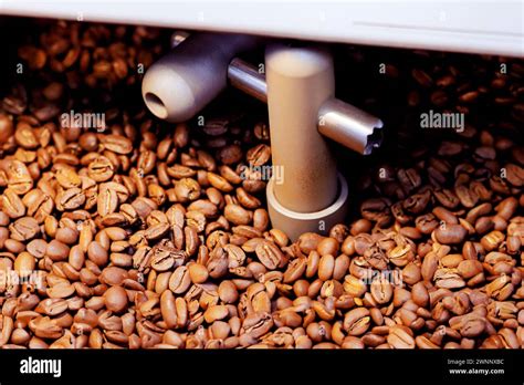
### Report the depth value at the beige metal cylinder seen at x=301, y=126. Answer in mm. Reply in plain English.
The beige metal cylinder seen at x=301, y=126 is at a depth of 494 millimetres.

### Find the true width of the cylindrical metal rod seen at x=328, y=112. Answer in mm. Reply in plain English.
Measured across, the cylindrical metal rod seen at x=328, y=112 comes to 14 millimetres.

### Compute the depth of the cylindrical metal rod seen at x=328, y=112 in camera coordinates. Answer in mm. Reply in plain English.
From where the picture was taken, the cylindrical metal rod seen at x=328, y=112 is about 491 millimetres away.

